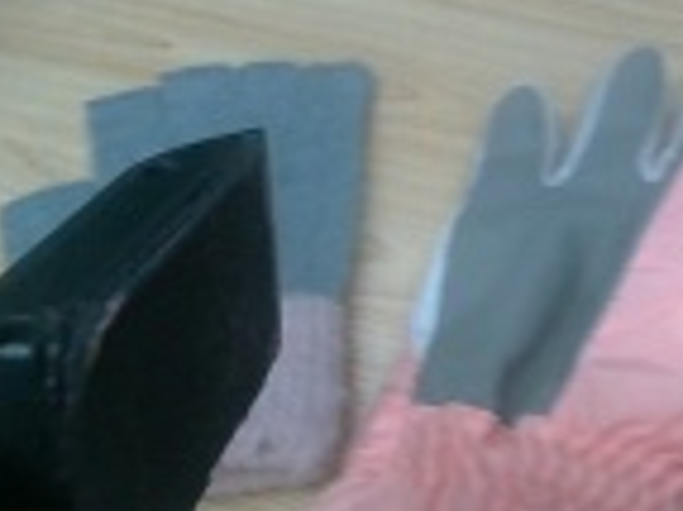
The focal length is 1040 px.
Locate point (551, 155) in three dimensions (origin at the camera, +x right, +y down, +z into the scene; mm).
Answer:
(60, -28, 290)

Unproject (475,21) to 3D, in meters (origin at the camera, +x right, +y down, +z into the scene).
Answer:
(0.048, -0.085, 0.371)

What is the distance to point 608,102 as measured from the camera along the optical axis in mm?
298

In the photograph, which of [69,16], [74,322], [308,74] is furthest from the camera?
[69,16]

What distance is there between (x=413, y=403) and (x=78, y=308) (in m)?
0.175

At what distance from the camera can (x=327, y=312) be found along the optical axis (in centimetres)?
29.0

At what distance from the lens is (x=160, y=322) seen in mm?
78

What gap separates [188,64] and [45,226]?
0.083m

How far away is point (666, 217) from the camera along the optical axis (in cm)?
24.0

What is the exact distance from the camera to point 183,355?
0.082 metres

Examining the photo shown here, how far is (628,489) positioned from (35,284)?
16.5 centimetres

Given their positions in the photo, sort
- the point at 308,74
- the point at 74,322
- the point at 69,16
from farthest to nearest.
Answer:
the point at 69,16 → the point at 308,74 → the point at 74,322

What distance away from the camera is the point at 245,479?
0.270 m

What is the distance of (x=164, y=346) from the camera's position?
0.079 metres

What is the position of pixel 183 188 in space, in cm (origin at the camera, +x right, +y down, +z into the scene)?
(-1.2, -0.6, 8.7)

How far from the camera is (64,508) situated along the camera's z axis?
7.1cm

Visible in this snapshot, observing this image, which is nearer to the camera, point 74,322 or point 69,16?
point 74,322

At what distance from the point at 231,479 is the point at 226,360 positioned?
188 mm

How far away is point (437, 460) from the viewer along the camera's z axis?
0.224 m

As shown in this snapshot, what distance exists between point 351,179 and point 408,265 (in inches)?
1.28
